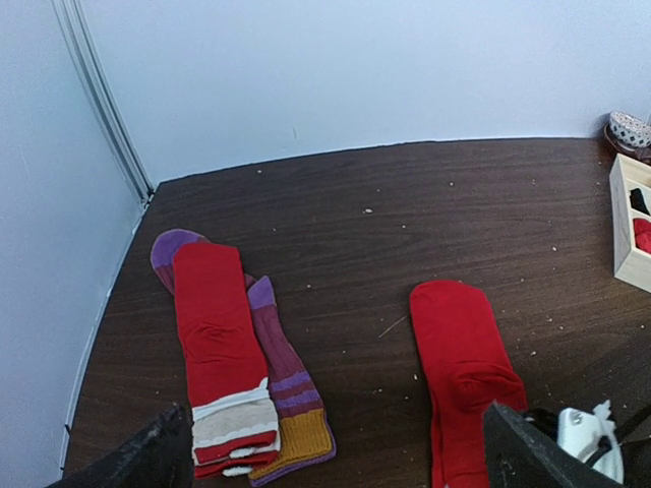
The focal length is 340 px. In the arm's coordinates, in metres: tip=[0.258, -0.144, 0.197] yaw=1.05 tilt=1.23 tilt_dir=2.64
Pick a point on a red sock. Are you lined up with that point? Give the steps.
Red sock: pixel (463, 356)
Spot straight below the gripper: below the picture
Error right in the picture ≈ 0.101 m
Error up in the picture ≈ 0.110 m
Picture right, in the arm's axes = (cos(yaw), sin(yaw)) = (cos(1.05), sin(1.05)) = (0.498, 0.867)
Picture up, in the arm's axes = (-sin(yaw), cos(yaw)) = (-0.867, 0.498)
Move = error right * picture right + error up * picture up = 0.101 * (0.498, 0.867) + 0.110 * (-0.867, 0.498) = (-0.045, 0.142) m
Goal = tip + move = (0.258, -0.144) + (-0.045, 0.142) = (0.213, -0.002) m
Length of the move = sqrt((-0.045)^2 + 0.142^2) = 0.149 m
Lined up (within 0.02 m)? 0.149 >= 0.02, so no
